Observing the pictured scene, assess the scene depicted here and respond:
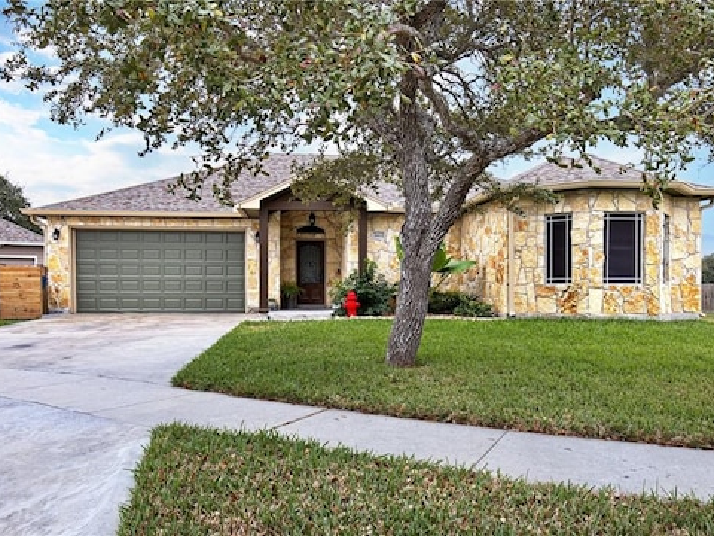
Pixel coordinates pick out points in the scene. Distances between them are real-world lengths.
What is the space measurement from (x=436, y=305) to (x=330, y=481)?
11092 mm

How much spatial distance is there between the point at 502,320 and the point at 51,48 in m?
9.06

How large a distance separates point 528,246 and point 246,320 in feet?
21.8

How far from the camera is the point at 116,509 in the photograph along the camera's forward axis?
2.73 meters

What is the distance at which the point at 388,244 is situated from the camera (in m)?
15.0

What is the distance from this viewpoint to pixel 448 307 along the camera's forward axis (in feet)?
45.3

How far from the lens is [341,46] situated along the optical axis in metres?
3.68

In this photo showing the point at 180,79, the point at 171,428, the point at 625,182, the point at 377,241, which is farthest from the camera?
the point at 377,241

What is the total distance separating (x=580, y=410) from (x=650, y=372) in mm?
2220

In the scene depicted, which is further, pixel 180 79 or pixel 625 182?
pixel 625 182

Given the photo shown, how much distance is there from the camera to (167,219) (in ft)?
50.2

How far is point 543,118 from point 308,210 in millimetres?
10878

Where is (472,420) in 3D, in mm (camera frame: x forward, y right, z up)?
(4235, 879, -1163)

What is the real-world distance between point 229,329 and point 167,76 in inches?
245

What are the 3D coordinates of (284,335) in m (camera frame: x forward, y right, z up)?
(9.24, -1.20, -1.12)

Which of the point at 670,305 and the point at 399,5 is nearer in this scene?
the point at 399,5

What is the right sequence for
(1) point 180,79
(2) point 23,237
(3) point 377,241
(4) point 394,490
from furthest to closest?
(2) point 23,237 → (3) point 377,241 → (1) point 180,79 → (4) point 394,490

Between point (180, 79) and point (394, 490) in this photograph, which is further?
point (180, 79)

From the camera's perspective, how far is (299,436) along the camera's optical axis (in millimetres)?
3810

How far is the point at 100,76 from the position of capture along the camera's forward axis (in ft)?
20.8

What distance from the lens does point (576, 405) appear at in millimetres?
4521

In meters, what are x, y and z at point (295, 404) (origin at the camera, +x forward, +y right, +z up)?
(4.82, -0.53, -1.18)

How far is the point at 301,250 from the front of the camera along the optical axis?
16.8 metres
